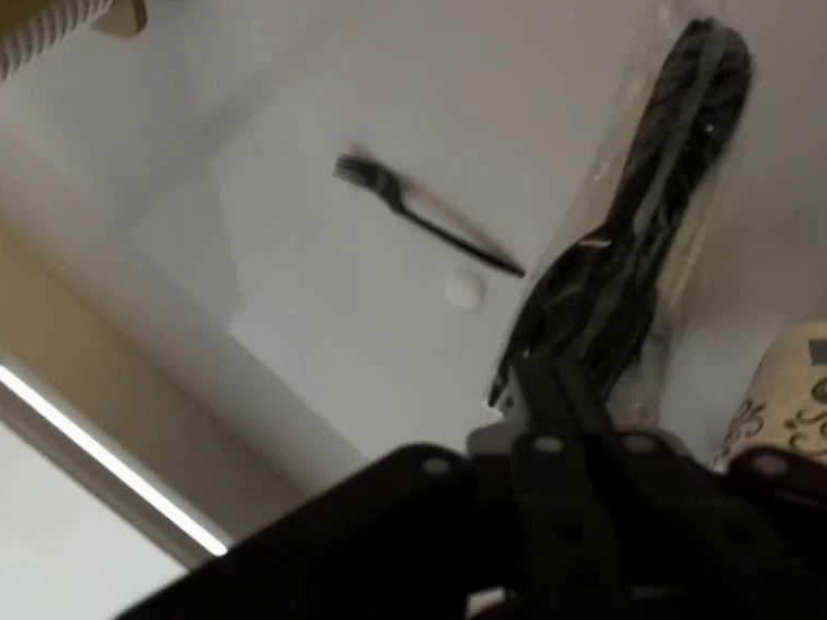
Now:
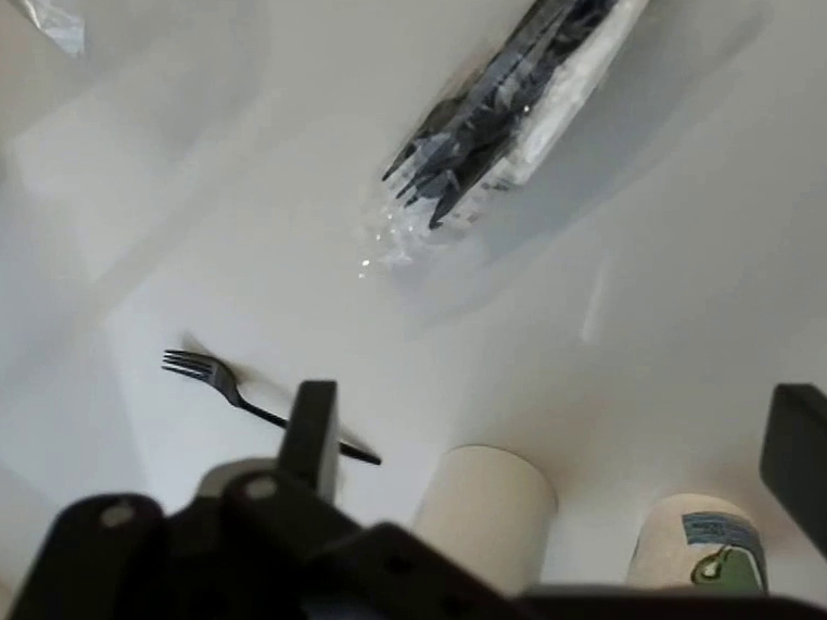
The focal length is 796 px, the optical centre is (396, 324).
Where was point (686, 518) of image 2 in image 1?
[812, 343]
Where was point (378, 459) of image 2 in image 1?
[521, 272]
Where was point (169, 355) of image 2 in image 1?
[341, 164]
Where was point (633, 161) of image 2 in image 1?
out of view
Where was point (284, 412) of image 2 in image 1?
[445, 225]
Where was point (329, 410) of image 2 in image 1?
on the gripper
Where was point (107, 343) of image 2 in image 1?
[282, 148]
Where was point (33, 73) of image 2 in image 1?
out of view
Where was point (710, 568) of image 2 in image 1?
out of view
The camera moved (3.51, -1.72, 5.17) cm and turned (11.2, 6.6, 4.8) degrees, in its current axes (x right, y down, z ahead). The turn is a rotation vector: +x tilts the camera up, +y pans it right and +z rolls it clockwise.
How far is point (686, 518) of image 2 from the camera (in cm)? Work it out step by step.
Same point in image 1: (812, 343)
Lens distortion: small
With the camera's turn undone = (812, 343) rotated by (-11.2, -6.6, -4.8) degrees = (715, 466)
Parallax in y = 466 − 518 = -52 px
Pixels from centre = 466 − 324 = 142 px
Depth = (focal length × move down − pixels from centre × move ahead) / parallax = (796 × (-1.72) − 142 × 5.17) / (-52) = (-1369.12 − 734.14) / (-52) = -2103.26 / (-52) = 40.4 cm
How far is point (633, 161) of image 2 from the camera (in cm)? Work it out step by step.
Same point in image 1: out of view, so can't triangulate
Depth ≈ 31.3 cm
